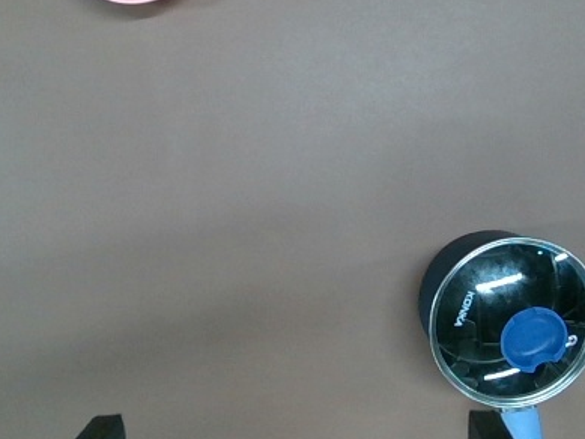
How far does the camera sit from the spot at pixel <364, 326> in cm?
64.1 cm
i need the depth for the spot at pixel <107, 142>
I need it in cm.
61.7 cm
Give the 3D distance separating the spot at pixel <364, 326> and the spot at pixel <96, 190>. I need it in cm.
32.1 cm
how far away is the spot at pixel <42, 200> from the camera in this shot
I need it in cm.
62.8 cm
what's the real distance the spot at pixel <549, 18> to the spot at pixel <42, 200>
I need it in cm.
56.5 cm
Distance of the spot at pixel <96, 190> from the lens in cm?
62.5 cm
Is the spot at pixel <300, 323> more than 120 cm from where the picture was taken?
nope
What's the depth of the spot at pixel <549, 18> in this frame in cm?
58.7 cm
